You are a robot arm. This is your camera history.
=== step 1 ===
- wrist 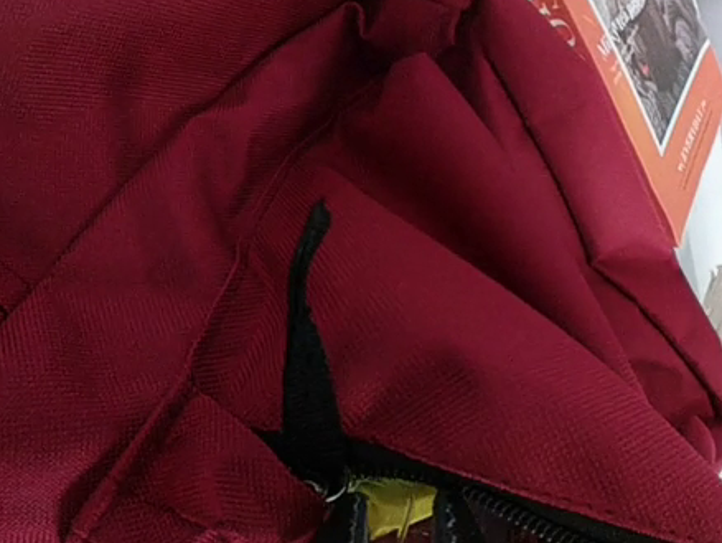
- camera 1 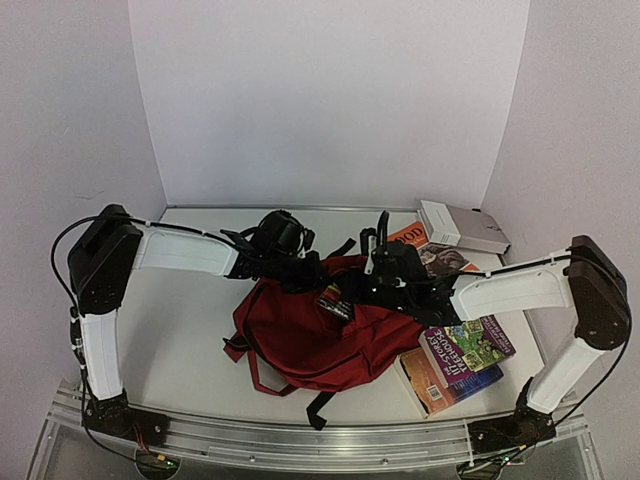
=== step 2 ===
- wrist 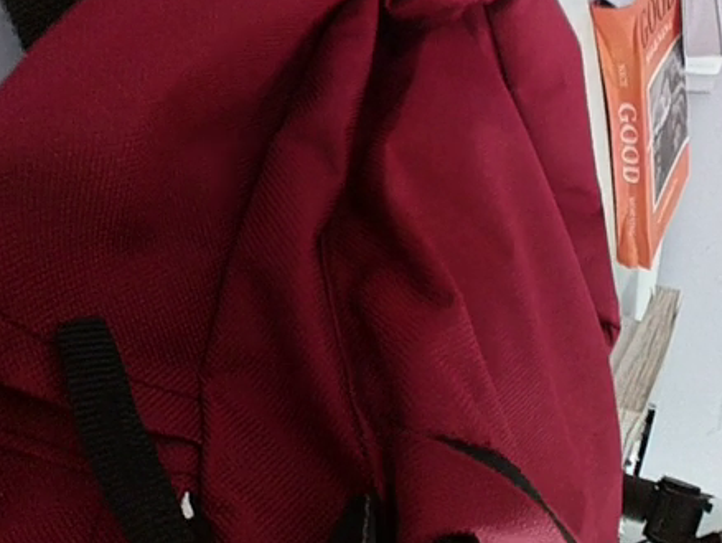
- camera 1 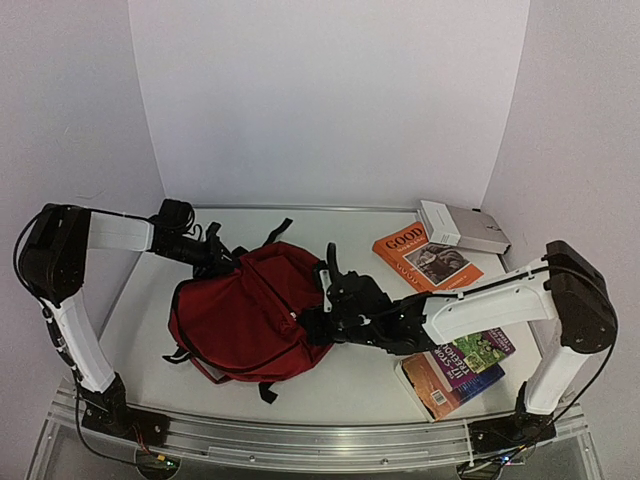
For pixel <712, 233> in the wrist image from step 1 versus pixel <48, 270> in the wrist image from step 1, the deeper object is pixel <712, 233> in the wrist image from step 1.
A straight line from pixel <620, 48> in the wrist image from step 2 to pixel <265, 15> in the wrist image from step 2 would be 0.36 metres long.
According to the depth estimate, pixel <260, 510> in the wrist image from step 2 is 0.10 metres from the camera.
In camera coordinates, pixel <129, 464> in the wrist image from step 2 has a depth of 0.10 metres.
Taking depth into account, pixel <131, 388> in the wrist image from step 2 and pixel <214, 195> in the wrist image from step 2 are 0.04 metres apart.
